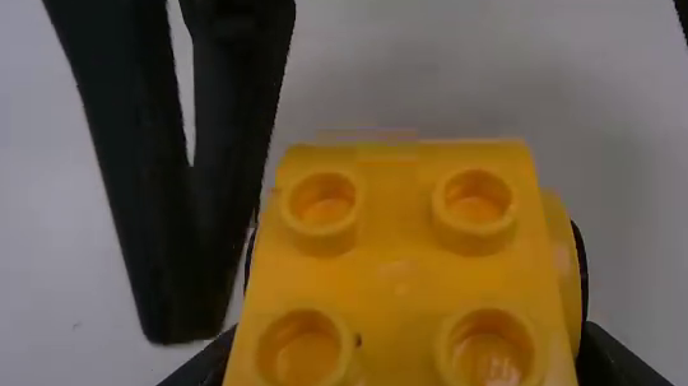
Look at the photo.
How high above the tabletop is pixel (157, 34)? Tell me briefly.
Pixel (157, 34) is 70 mm above the tabletop.
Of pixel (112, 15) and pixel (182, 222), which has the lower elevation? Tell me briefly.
The one that's lower is pixel (182, 222).
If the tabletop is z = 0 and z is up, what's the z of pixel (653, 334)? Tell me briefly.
Relative to the tabletop, the height of pixel (653, 334) is 0 mm.
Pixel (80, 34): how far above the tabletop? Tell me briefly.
Relative to the tabletop, the height of pixel (80, 34) is 72 mm.
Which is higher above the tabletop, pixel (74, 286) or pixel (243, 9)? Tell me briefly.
Of pixel (74, 286) and pixel (243, 9), pixel (243, 9) is higher.
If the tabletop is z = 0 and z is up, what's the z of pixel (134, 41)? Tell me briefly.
Relative to the tabletop, the height of pixel (134, 41) is 71 mm.
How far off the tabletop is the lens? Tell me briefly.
The lens's height over the tabletop is 105 mm.
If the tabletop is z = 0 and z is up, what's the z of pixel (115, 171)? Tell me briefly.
Measured up from the tabletop, pixel (115, 171) is at 59 mm.
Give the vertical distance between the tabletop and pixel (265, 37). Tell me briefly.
Relative to the tabletop, the height of pixel (265, 37) is 52 mm.
